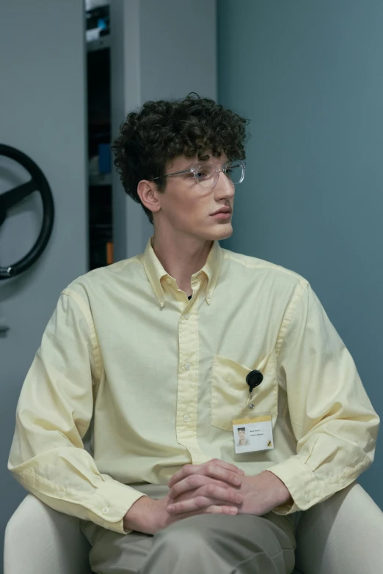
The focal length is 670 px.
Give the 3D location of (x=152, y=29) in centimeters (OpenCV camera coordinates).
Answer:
(-14, -92, 237)

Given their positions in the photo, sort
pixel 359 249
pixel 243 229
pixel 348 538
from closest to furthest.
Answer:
1. pixel 348 538
2. pixel 359 249
3. pixel 243 229

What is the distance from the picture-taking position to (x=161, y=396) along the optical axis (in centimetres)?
153

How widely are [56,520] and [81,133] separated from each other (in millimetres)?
1346

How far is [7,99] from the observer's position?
7.00 ft

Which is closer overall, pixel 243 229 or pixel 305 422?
pixel 305 422

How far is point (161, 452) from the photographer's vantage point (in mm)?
1507

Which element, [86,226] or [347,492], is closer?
[347,492]

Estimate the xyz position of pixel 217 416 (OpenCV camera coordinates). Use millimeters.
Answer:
(60, 296, 1528)

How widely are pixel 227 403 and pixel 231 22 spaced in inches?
63.8

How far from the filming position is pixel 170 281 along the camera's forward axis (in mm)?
1580

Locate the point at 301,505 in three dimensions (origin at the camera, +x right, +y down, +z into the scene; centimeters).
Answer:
(22, 45, 136)

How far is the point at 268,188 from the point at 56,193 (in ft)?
2.44

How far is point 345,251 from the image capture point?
2080mm

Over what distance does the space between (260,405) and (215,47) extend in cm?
151

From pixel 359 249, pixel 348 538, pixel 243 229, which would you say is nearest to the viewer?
pixel 348 538

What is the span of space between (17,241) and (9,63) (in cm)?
57

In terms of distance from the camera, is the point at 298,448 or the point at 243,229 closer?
the point at 298,448

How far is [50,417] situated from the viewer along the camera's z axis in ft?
4.80

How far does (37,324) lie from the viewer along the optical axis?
7.38ft

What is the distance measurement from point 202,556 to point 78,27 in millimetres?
1790

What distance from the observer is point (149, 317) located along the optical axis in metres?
1.56

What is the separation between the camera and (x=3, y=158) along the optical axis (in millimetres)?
2152
